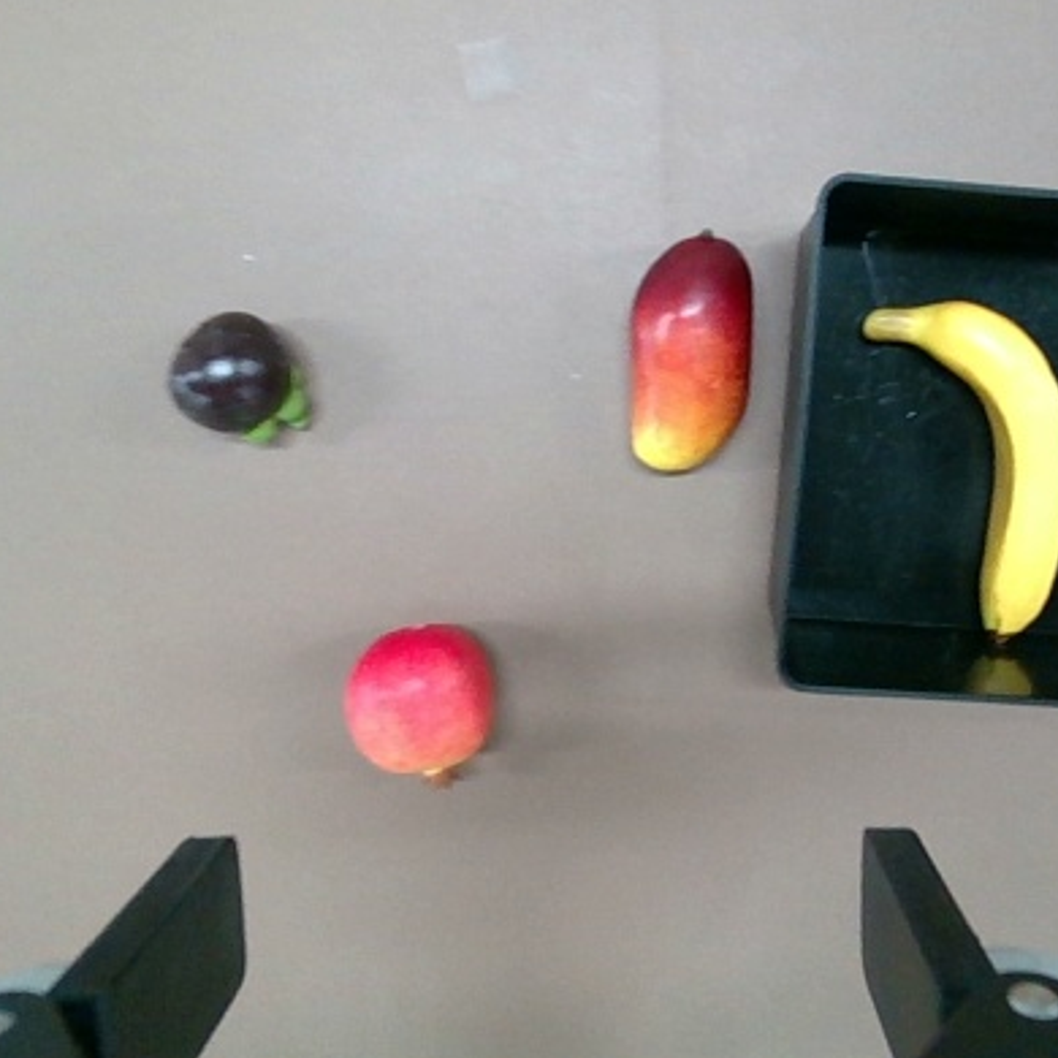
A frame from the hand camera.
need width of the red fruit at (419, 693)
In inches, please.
3.0
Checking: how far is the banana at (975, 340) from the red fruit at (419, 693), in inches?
13.2
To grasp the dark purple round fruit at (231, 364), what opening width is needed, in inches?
2.3
